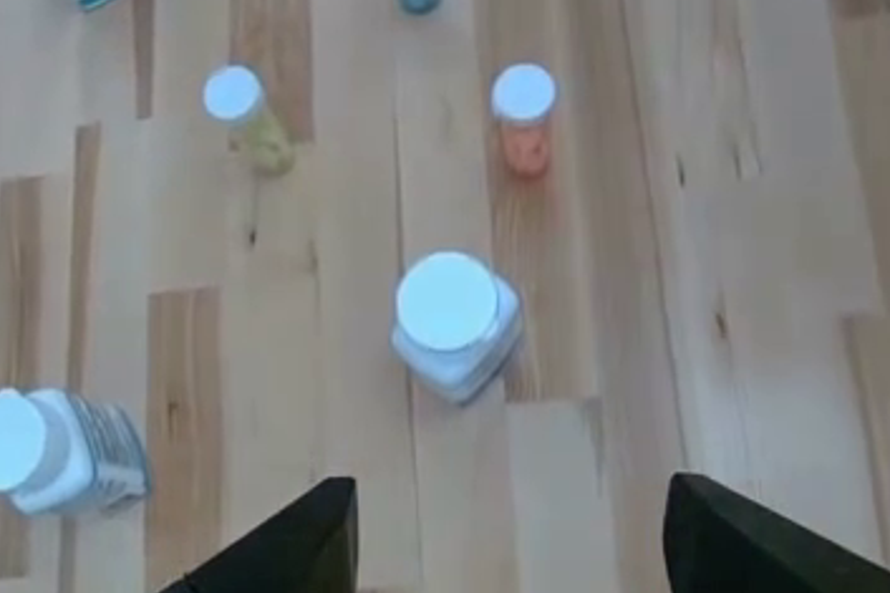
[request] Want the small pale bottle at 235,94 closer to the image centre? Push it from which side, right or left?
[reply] left
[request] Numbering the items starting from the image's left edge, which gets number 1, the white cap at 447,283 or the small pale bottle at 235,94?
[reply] the small pale bottle
